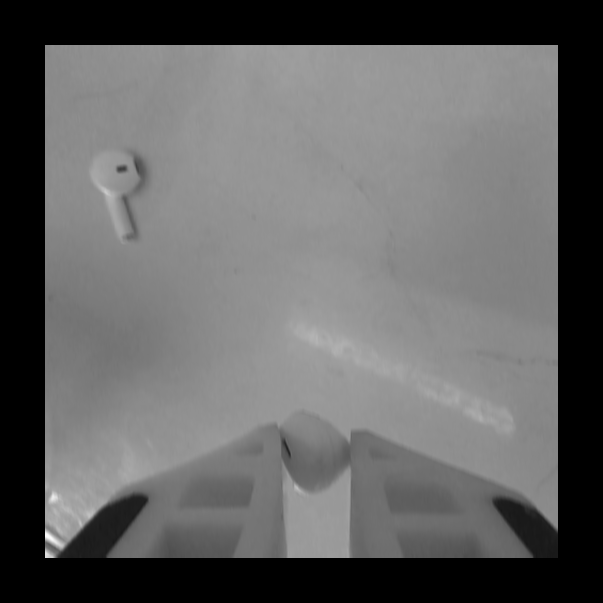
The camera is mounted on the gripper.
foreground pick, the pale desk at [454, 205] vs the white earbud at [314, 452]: The white earbud.
